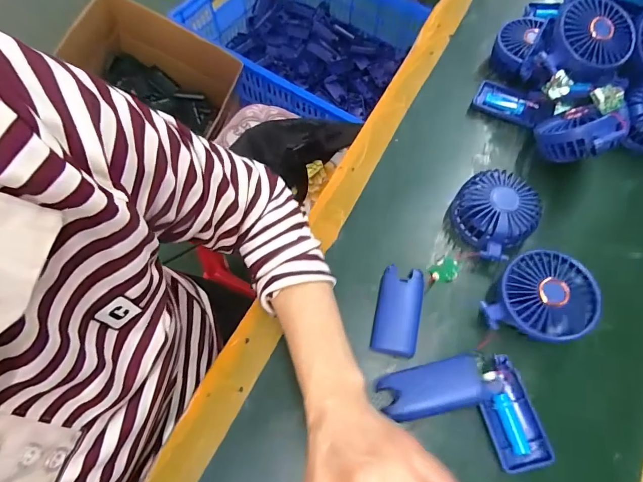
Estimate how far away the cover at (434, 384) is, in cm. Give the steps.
Opposite edges: (375, 391), (478, 364)
Actual size: about 9.7 cm
Apparent size = sqrt((478 - 375)^2 + (391 - 364)^2) = 106 px
Focal length: about 380 px
Distance from the camera = focal length * actual size / apparent size = 380 * 9.7 / 106 = 34.8 cm
